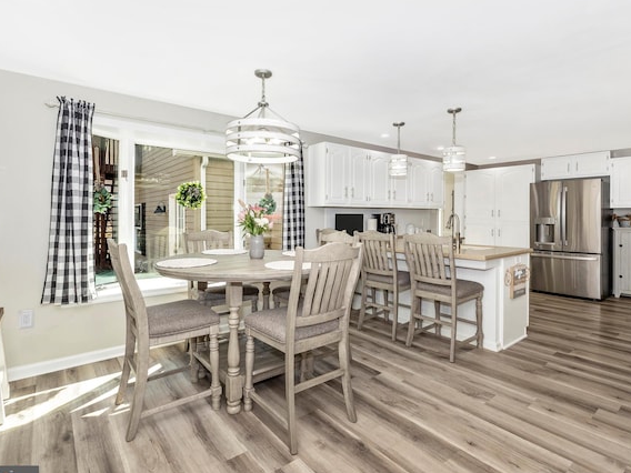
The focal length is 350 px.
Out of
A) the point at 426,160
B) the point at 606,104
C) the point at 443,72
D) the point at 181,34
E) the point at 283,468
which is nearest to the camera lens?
the point at 283,468

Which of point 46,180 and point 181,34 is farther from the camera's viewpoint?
point 46,180

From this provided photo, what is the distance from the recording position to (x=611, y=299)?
18.0 ft

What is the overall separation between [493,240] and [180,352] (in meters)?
5.77

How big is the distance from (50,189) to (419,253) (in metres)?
3.13

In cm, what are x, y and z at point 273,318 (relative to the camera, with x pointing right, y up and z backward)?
(-25, -49, -214)

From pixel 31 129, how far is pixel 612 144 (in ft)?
23.1

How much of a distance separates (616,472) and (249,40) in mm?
3043

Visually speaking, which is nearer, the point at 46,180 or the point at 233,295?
the point at 233,295

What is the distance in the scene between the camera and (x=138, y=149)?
11.1ft

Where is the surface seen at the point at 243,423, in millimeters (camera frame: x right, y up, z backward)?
(-427, -1110, -2117)

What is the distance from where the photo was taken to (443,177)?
6.27 meters

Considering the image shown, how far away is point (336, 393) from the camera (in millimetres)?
2467

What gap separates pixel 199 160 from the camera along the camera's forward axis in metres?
3.81

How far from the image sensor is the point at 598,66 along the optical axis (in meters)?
2.58

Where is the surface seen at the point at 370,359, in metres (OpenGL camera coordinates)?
(0.47, -1.04, -3.05)

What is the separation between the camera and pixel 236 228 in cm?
408

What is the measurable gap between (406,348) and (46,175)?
3383 millimetres

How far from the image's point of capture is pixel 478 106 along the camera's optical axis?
11.4 feet

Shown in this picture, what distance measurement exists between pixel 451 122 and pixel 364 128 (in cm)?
100

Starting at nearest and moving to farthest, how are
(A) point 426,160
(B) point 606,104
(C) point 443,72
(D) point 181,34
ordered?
(D) point 181,34 → (C) point 443,72 → (B) point 606,104 → (A) point 426,160

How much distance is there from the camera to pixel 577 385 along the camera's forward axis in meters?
2.62
